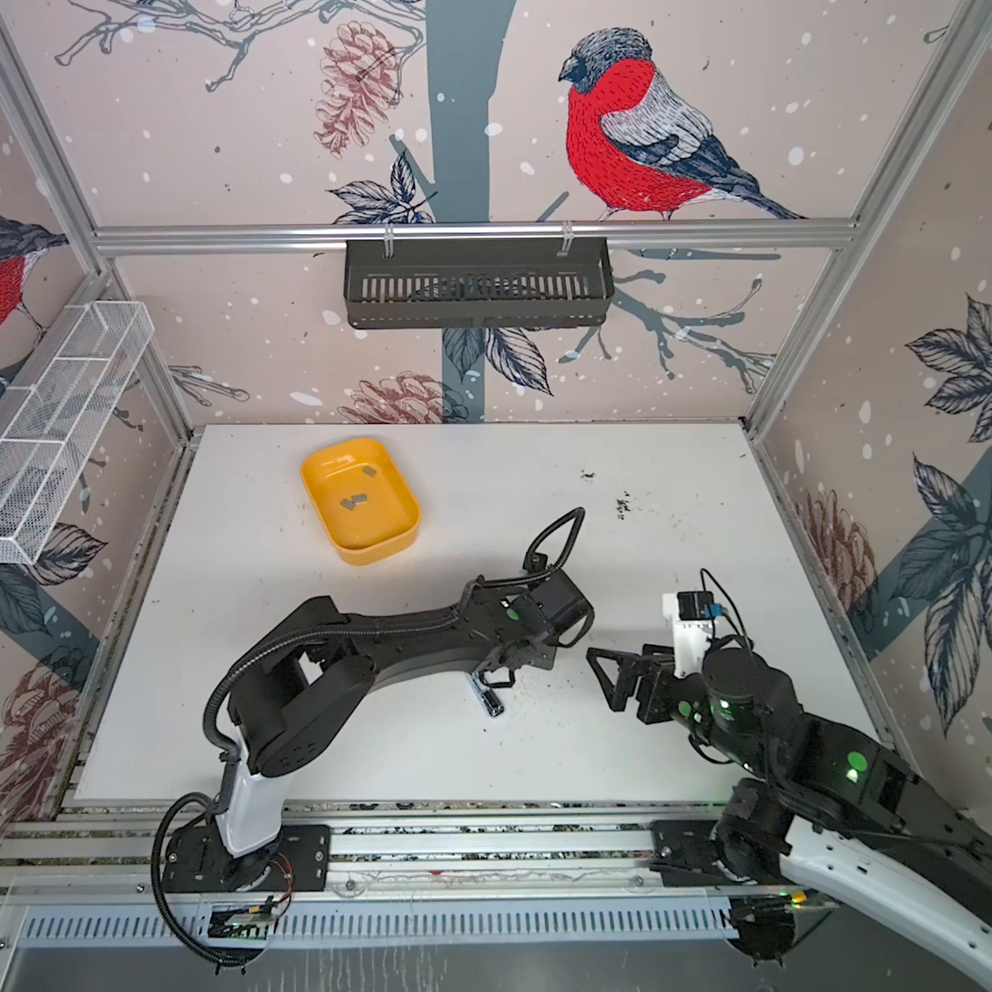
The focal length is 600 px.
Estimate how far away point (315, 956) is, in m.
0.69
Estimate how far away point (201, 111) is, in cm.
82.4
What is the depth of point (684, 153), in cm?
88.1
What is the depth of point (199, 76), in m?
0.81
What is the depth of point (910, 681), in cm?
86.3
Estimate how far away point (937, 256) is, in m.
0.77
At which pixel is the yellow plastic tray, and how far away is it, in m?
(369, 512), 1.102 m
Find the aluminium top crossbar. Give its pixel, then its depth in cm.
(101, 231), 93.8 cm
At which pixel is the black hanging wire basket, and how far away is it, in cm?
(417, 283), 108.0 cm
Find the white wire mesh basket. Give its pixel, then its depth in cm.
(45, 419), 81.3 cm
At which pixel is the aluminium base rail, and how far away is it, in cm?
(506, 874), 73.8 cm
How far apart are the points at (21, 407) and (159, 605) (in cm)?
37.9
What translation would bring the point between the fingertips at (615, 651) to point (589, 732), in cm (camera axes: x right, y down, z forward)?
-0.6, 14.5, 10.7
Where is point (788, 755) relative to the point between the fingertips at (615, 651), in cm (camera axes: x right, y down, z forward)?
9.0, 3.1, -21.1
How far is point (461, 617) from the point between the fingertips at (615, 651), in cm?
25.4
